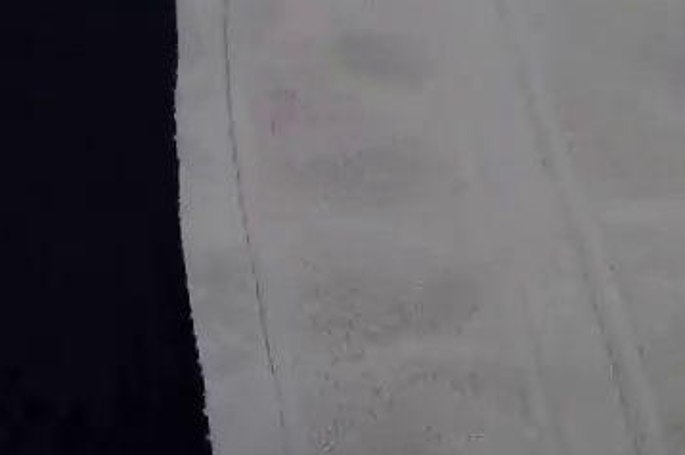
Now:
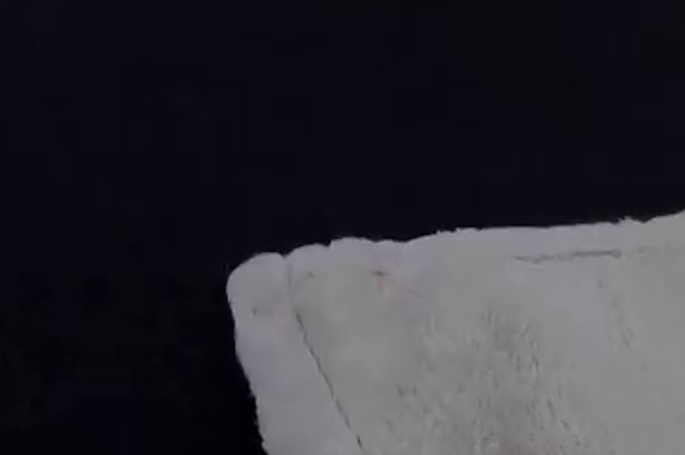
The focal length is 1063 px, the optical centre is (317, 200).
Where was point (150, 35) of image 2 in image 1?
[23, 172]
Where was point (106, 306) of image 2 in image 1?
out of view
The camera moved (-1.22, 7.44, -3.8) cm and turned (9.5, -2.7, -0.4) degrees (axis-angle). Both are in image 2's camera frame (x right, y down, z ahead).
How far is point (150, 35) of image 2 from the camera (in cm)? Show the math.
Same point in image 1: (23, 172)
Lens distortion: too large to triangulate
Depth ≈ 26.8 cm
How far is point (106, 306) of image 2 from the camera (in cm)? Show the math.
Same point in image 1: out of view, so can't triangulate
Depth ≈ 21.6 cm
